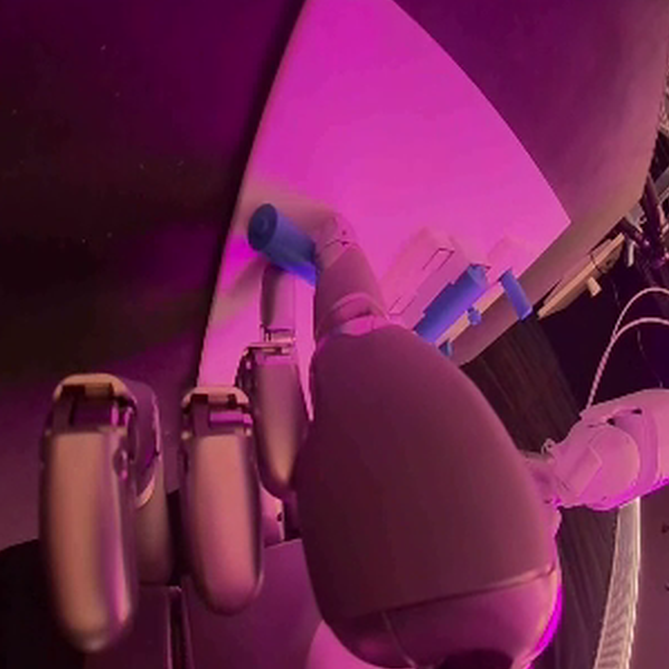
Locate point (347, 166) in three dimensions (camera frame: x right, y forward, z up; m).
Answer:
(0.005, 0.112, 0.053)

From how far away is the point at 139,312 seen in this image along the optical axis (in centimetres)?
11.4

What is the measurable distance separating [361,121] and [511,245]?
20.7 cm

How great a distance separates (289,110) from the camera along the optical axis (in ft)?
0.277

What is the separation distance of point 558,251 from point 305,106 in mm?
476

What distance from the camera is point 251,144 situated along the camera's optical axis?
0.090 meters

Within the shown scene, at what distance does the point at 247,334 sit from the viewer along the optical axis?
16.3 centimetres

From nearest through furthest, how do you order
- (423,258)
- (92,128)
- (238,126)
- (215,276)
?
(92,128) < (238,126) < (215,276) < (423,258)

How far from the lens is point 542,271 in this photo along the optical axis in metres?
0.438

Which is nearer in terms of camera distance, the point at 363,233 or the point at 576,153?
the point at 363,233

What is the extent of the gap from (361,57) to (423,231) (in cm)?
10.1

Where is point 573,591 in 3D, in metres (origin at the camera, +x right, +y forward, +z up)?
(1.419, 1.159, -1.185)

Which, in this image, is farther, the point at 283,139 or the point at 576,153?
the point at 576,153

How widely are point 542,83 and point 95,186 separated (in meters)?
0.198

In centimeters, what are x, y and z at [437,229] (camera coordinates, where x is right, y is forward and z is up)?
(6.3, 17.4, 5.2)

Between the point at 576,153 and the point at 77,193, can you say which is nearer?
the point at 77,193

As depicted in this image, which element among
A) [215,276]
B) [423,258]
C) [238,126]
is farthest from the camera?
[423,258]

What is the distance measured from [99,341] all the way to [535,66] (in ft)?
0.748

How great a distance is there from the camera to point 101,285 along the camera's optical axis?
94mm

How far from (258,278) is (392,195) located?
2.76 inches

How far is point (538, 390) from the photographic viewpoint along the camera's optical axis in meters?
1.759

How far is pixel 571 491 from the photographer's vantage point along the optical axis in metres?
0.254

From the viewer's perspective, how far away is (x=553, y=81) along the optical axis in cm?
11.7
